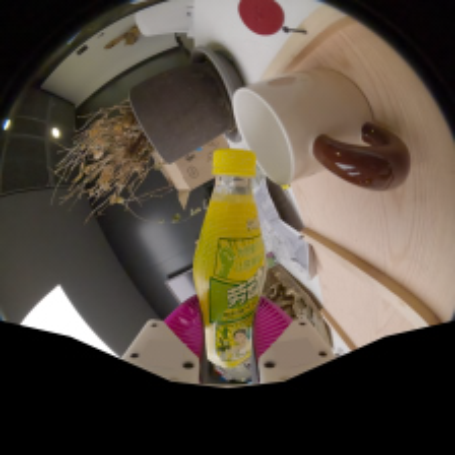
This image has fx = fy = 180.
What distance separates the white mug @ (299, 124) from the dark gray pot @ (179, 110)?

The white mug @ (299, 124) and the dark gray pot @ (179, 110) are 261 mm apart.

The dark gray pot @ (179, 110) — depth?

In this image, the depth of the dark gray pot @ (179, 110) is roughly 255 mm.

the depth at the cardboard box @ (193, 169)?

The z-distance from the camera to the cardboard box @ (193, 169) is 657 mm.

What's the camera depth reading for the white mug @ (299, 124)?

The white mug @ (299, 124) appears at a camera distance of 80 mm.

